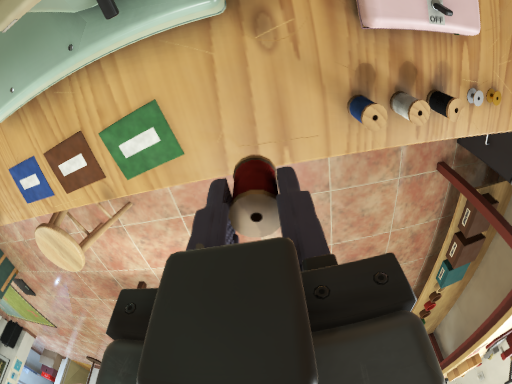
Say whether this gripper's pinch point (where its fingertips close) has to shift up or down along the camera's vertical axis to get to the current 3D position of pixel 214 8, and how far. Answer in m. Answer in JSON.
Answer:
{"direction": "up", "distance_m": 0.156}

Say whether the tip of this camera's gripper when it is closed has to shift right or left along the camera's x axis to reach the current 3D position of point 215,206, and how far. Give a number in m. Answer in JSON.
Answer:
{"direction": "left", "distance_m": 0.020}

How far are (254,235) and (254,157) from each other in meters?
0.053

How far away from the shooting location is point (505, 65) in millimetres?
218

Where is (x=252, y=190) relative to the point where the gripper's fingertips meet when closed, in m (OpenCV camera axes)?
(-0.002, 0.000, -0.027)

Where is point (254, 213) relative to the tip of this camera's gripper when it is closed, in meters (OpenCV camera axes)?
(-0.001, 0.013, -0.013)

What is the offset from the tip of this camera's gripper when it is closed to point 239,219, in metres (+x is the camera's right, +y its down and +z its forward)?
(-0.009, 0.016, -0.021)

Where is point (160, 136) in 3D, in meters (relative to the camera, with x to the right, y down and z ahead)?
(-0.119, -0.069, 0.292)

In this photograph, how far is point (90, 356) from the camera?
3.110 metres

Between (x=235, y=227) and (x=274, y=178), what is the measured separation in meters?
0.041

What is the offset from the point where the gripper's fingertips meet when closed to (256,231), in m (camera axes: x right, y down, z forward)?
(0.001, 0.023, -0.016)

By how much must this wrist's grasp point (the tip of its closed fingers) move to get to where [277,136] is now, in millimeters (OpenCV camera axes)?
(26, -67, 140)

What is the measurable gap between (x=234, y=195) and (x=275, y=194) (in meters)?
0.023

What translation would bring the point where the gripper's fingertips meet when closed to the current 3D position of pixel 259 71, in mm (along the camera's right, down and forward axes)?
(4, -133, 97)

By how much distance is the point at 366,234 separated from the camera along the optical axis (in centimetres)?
143.4

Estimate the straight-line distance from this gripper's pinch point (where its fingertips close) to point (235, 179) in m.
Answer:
0.015

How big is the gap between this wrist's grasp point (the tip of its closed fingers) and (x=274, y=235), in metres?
1.284

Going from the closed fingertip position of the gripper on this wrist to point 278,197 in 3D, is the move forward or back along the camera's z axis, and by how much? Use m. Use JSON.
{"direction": "back", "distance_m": 0.034}

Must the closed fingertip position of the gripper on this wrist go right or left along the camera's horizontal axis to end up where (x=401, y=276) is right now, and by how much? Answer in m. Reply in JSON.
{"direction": "right", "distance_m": 0.042}

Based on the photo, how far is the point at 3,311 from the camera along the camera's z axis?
8.752 feet
